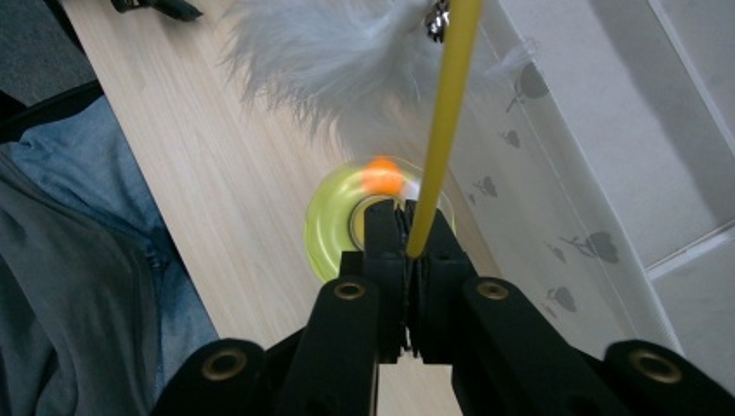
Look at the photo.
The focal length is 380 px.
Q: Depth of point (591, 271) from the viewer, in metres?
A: 0.217 m.
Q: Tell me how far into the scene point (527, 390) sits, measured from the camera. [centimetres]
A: 5.0 cm.
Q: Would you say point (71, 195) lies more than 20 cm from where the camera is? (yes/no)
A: Yes.
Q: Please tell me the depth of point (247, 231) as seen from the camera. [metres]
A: 0.376 m.
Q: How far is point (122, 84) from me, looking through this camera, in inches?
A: 15.0 in.
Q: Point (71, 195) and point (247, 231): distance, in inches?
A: 7.6 in.
